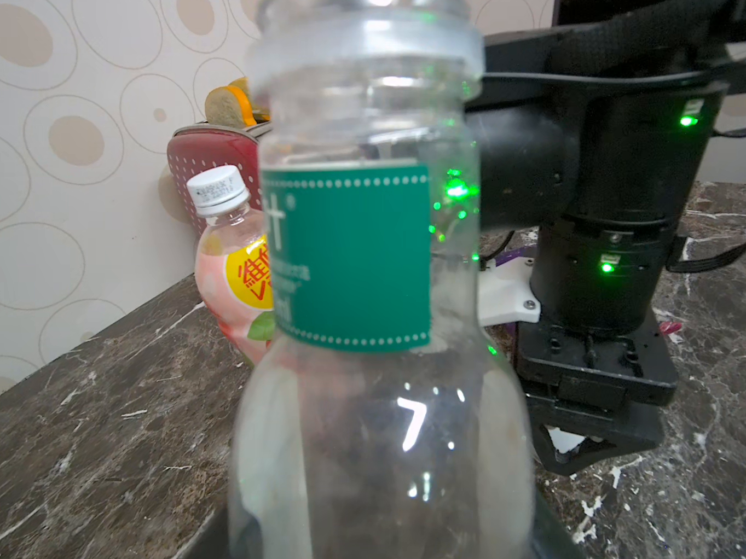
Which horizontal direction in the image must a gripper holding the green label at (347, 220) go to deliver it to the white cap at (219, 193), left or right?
left
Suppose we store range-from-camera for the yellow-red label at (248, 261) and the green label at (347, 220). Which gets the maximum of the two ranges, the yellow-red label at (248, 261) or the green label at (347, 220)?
the yellow-red label
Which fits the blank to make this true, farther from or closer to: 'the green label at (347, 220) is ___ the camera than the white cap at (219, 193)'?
closer to
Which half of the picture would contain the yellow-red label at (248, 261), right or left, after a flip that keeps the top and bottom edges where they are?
right
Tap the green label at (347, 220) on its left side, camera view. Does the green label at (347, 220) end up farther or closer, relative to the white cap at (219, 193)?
farther
